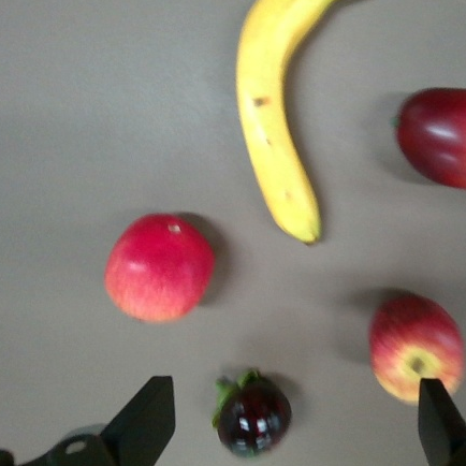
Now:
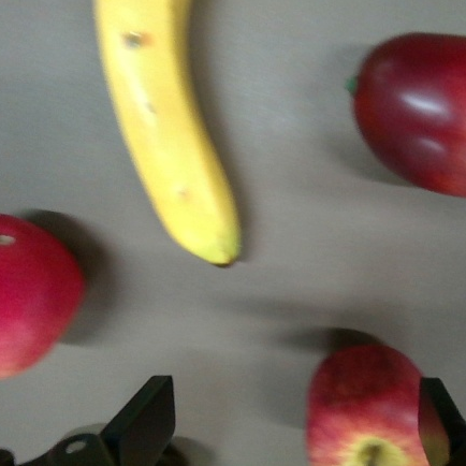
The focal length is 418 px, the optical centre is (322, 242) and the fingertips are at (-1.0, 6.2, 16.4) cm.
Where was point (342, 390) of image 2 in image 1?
[394, 319]
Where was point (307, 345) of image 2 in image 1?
[366, 299]
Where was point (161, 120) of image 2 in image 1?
[274, 149]
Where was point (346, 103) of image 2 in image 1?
[390, 132]
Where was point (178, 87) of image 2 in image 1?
[285, 128]
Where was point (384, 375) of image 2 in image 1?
[423, 310]
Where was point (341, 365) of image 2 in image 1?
[392, 307]
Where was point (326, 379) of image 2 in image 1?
[383, 315]
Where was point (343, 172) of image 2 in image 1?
[388, 177]
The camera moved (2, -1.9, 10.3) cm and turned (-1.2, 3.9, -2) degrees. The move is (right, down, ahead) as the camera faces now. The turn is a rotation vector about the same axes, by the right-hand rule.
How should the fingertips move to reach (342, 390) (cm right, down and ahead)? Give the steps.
Same point in image 1: (394, 319)
Lens distortion: small
Without the rotation = (394, 319) rotated by (1.2, -3.9, 2) degrees = (362, 311)
Shift in y = 311 − 390 = -79 px
Pixels from centre = 311 − 242 = 69 px
Depth = (focal length × move down − pixels from centre × move ahead) ÷ shift = (418 × (-1.9) − 69 × 10.3) ÷ (-79) = (-794.2 − 710.7) ÷ (-79) = -1504.9 ÷ (-79) = 19.0 cm
Right of the camera = (x − centre x) × depth ÷ focal length = (342 − 322) × 19.0 ÷ 418 = 0.9 cm
Down from the camera = (y − centre y) × depth ÷ focal length = (390 − 242) × 19.0 ÷ 418 = 6.7 cm
From the fingertips = (right, down, depth) − fingertips = (0.9, 6.7, 19.0) − (-1.0, 6.2, 16.4) = (1.9, 0.5, 2.6) cm
Between the fingers? no
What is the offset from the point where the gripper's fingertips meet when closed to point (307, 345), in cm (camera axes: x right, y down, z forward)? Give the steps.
Same point in image 1: (366, 299)
Lens distortion: small
Without the rotation = (366, 299) rotated by (1.2, -3.9, 2) degrees = (335, 291)
Shift in y = 291 − 345 = -54 px
Pixels from centre = 291 − 242 = 49 px
Depth = (focal length × move down − pixels from centre × move ahead) ÷ shift = (418 × (-1.9) − 49 × 10.3) ÷ (-54) = (-794.2 − 504.7) ÷ (-54) = -1298.9 ÷ (-54) = 24.1 cm
Right of the camera = (x − centre x) × depth ÷ focal length = (307 − 322) × 24.1 ÷ 418 = -0.9 cm
Down from the camera = (y − centre y) × depth ÷ focal length = (345 − 242) × 24.1 ÷ 418 = 5.9 cm
From the fingertips = (right, down, depth) − fingertips = (-0.9, 5.9, 24.1) − (-1.0, 6.2, 16.4) = (0.1, -0.3, 7.7) cm
Between the fingers? no
